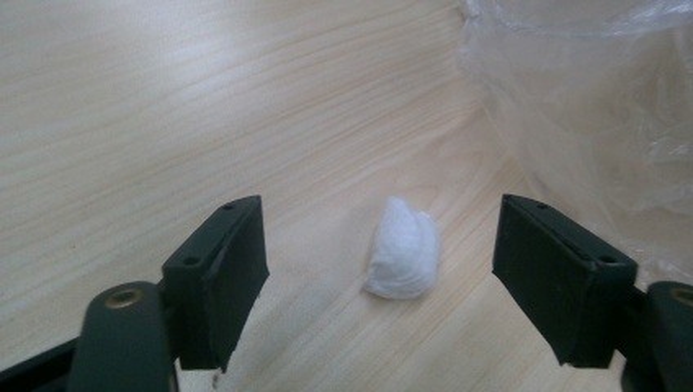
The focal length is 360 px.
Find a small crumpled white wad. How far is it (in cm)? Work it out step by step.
Location: (401, 249)
Edge pixels: (396, 299), (415, 209)
Apparent span = √((415 − 396)² + (299 − 209)²) = 92 px
Physical span ≈ 3.8 cm
Depth = focal length × physical span / apparent span = 360 × 3.8 / 92 = 14.9 cm
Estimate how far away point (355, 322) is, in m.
0.15
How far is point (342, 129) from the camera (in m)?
0.20
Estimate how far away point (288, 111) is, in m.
0.20
